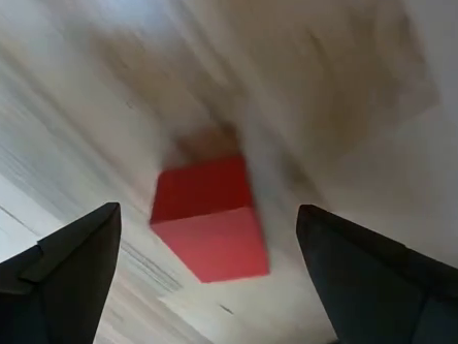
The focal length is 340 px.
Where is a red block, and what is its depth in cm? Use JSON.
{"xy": [208, 218], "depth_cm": 10.1}
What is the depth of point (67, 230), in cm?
8.2
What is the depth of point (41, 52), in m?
0.096
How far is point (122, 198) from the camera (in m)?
0.127
